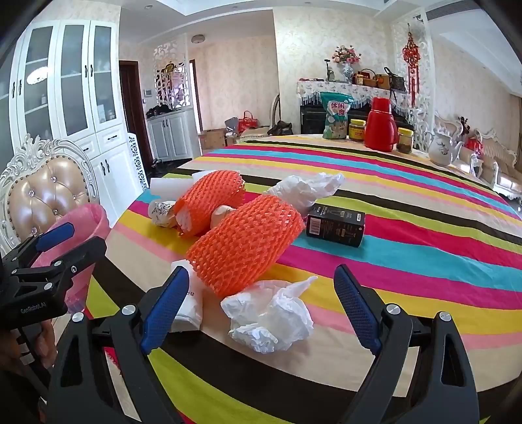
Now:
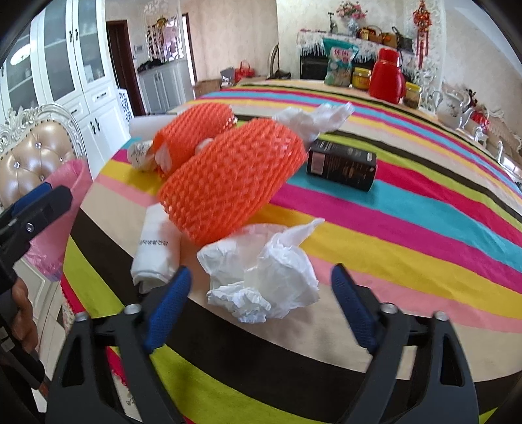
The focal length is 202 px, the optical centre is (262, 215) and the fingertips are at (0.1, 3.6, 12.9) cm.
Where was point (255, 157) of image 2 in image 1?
[264, 231]
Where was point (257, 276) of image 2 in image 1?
[267, 319]
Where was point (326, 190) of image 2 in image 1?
[322, 249]
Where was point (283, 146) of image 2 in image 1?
[285, 221]
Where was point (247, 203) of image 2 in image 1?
[259, 265]
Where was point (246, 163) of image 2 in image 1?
[258, 235]
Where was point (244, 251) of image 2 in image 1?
[257, 301]
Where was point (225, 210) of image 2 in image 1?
[242, 270]
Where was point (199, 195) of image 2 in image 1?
[222, 259]
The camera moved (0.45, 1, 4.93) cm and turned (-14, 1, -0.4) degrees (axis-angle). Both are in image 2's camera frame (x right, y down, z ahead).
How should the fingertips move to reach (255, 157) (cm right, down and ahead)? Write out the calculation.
In image 1: (264, 231)
Lens distortion: small
Corrected for the turn = (264, 231) rotated by (14, -1, 0.4) degrees = (261, 181)
Parallax in y = 181 − 157 = 24 px
Pixels from centre = 181 − 215 = -34 px
Depth = (focal length × move down − pixels from centre × move ahead) ÷ parallax = (202 × 1 − (-34) × 4.93) ÷ 24 = (202 − (-167.62)) ÷ 24 = 369.62 ÷ 24 = 15.4 cm
Right of the camera ≈ -0.5 cm
Down from the camera ≈ -4.6 cm
Offset = (right, down, depth) − fingertips = (-0.5, -4.6, 15.4) − (0.1, 3.6, 12.9) = (-0.6, -8.2, 2.5) cm
Between the fingers? no
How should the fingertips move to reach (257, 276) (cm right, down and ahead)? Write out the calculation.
In image 1: (267, 319)
Lens distortion: too large to triangulate
Depth ≈ 11.3 cm
Right of the camera = (x − centre x) × depth ÷ focal length = (257 − 262) × 11.3 ÷ 202 = -0.3 cm
Down from the camera = (y − centre y) × depth ÷ focal length = (276 − 215) × 11.3 ÷ 202 = 3.4 cm
Offset = (right, down, depth) − fingertips = (-0.3, 3.4, 11.3) − (0.1, 3.6, 12.9) = (-0.4, -0.2, -1.6) cm
Between the fingers? yes
